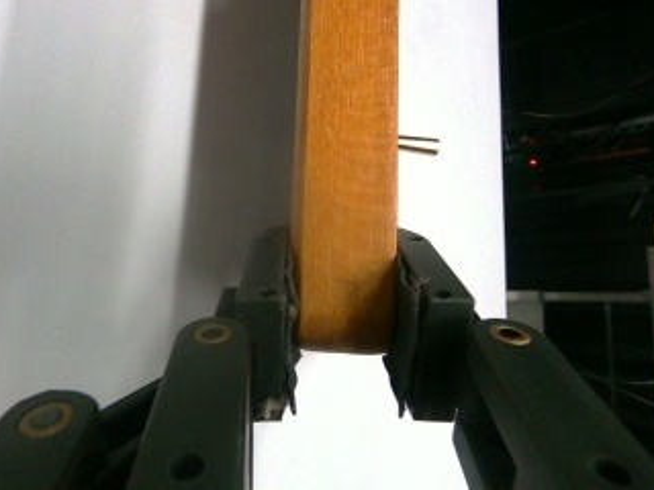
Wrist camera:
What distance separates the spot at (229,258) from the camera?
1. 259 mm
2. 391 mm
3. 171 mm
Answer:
3
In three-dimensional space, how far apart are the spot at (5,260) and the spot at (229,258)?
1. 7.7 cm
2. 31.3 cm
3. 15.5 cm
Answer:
1
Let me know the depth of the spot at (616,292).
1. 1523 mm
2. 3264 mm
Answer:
1
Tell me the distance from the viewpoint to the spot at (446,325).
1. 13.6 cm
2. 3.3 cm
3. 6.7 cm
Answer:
3
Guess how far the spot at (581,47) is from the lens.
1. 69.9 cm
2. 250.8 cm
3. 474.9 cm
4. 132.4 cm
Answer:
4
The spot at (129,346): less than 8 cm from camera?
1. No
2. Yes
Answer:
1
